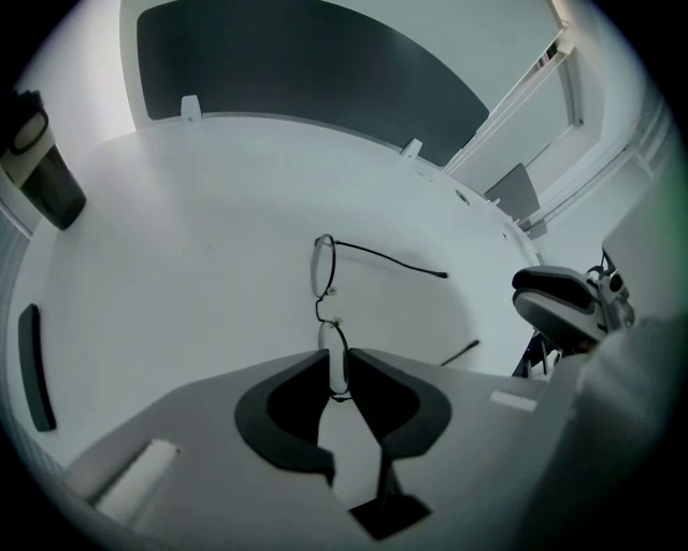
Taking depth into account, pixel (227, 189) and pixel (223, 147) are 4.3 in apart.
A straight line from pixel (266, 151) to pixel (228, 203) would be 4.9 in long.
Comparing pixel (228, 203) and pixel (470, 226), the more distant object is pixel (470, 226).
